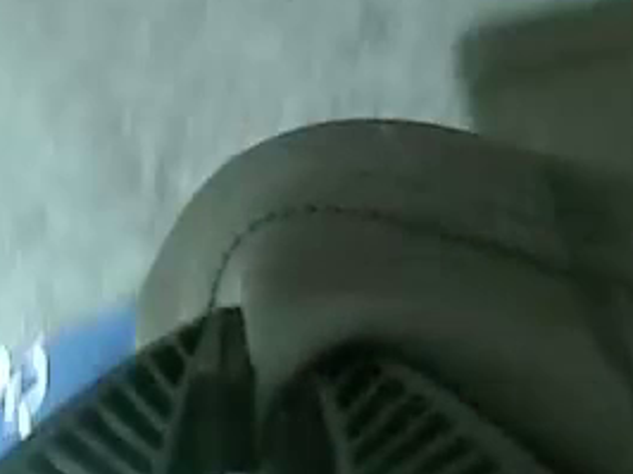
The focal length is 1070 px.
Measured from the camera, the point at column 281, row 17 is 371 mm away.
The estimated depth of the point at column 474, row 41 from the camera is 340 mm.
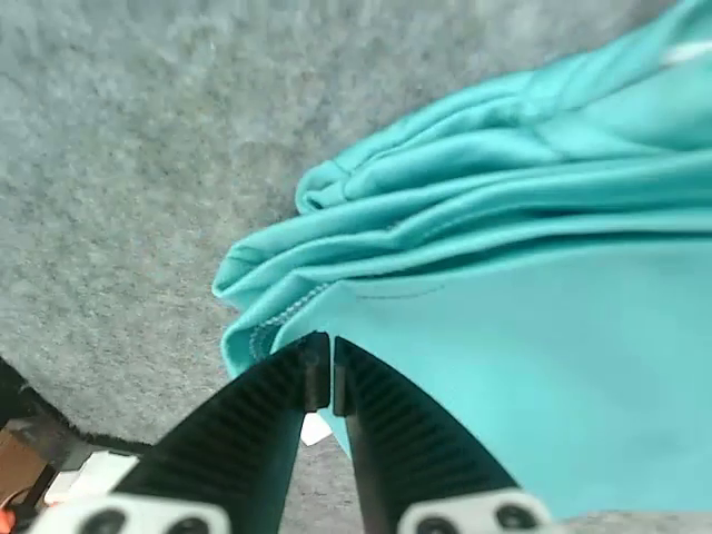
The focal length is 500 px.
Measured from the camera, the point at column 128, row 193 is 146 mm away.
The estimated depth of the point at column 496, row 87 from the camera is 111 mm.
